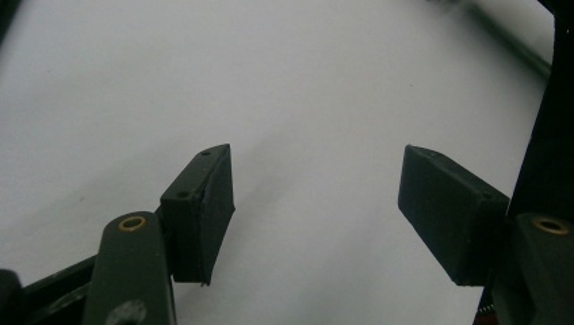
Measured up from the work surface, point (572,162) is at 0 mm.
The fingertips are 49 mm off the work surface.
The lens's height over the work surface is 141 mm.
